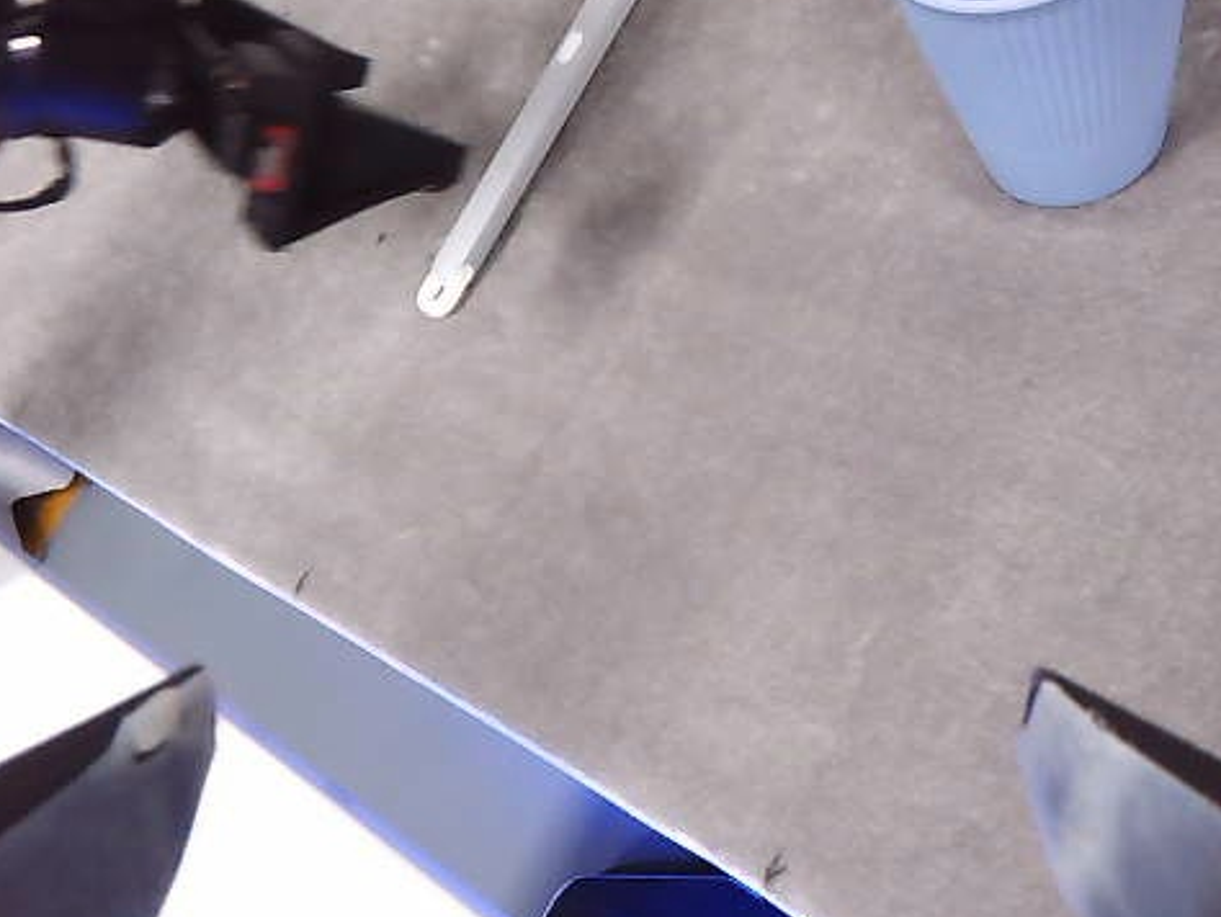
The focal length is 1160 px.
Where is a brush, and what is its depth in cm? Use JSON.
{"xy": [542, 114], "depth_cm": 47.9}
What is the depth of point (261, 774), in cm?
42.9
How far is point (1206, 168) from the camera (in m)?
0.355
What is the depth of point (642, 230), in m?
0.446
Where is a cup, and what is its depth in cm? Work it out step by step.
Location: (1036, 11)
Opposite edges: (913, 33), (1181, 33)
Apparent span = 1181 - 913 = 268 px
Actual span ≈ 7.2 cm
Depth = focal length * actual span / apparent span = 1160 * 7.2 / 268 = 31.2 cm
